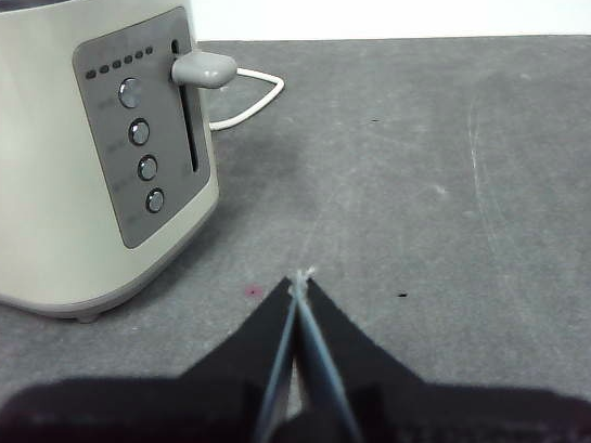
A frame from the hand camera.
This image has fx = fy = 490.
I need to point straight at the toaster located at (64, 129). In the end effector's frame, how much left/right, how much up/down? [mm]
Shift 103 mm left and 21 mm up.

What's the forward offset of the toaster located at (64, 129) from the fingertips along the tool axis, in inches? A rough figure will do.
4 in from the fingertips.

